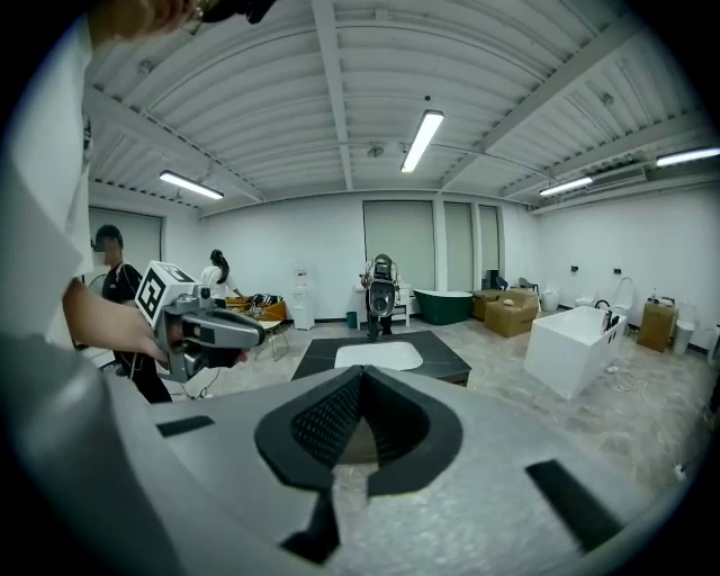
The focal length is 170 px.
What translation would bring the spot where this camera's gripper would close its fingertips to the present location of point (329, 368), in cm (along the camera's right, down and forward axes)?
(-15.9, 36.5, 66.5)

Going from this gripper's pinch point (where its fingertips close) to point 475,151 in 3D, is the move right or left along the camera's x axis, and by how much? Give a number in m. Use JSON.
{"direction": "right", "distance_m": 1.538}

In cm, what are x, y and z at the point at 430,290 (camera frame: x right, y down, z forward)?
(150.0, 18.3, 366.2)

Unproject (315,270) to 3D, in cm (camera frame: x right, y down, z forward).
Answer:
(-99.2, -25.3, 348.0)

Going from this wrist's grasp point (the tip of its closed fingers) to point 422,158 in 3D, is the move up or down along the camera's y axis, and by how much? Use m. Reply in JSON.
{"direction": "up", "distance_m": 2.083}

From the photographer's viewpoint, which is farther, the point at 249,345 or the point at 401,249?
the point at 401,249

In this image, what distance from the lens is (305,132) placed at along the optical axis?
1.64m

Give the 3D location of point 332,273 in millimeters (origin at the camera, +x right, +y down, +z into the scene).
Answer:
(-636, -181, 3498)

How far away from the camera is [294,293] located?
10.410 feet

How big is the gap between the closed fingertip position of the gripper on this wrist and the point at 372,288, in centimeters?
195.1

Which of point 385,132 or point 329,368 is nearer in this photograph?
point 329,368

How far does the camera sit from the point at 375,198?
3371mm

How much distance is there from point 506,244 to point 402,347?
4.29m

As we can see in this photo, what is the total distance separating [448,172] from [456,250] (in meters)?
1.68

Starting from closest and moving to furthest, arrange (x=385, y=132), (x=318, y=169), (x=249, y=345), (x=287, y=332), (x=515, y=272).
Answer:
1. (x=249, y=345)
2. (x=385, y=132)
3. (x=318, y=169)
4. (x=287, y=332)
5. (x=515, y=272)

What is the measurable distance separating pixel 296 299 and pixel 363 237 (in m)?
1.84

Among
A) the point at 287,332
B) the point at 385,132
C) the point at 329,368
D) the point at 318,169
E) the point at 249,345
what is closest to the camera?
the point at 249,345

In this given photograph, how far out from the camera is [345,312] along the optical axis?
358.1cm

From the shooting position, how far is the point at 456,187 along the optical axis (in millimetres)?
3098

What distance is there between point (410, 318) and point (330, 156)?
10.885ft

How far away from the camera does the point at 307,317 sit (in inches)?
128.08

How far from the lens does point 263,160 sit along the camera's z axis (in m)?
2.06

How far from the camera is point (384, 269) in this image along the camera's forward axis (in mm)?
2218

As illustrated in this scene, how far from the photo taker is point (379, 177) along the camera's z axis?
3025 mm

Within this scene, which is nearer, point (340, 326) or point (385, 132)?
point (385, 132)

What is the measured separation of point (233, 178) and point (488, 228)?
17.957 feet

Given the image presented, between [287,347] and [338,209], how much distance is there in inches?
109.47
